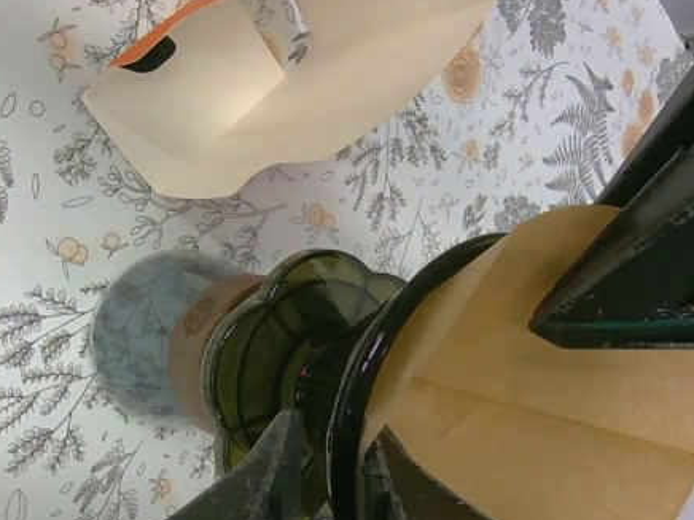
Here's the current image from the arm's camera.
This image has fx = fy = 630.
The photo shows the thin tan paper cone filter seen at column 387, row 26, relative to the tan-brown paper coffee filter seen at column 564, row 442, on the left.
the on-screen vertical direction for getting the tan-brown paper coffee filter seen at column 564, row 442 to the thin tan paper cone filter seen at column 387, row 26 is up
Judged by distance to the camera, the thin tan paper cone filter seen at column 387, row 26 versus the tan-brown paper coffee filter seen at column 564, row 442 is farther.
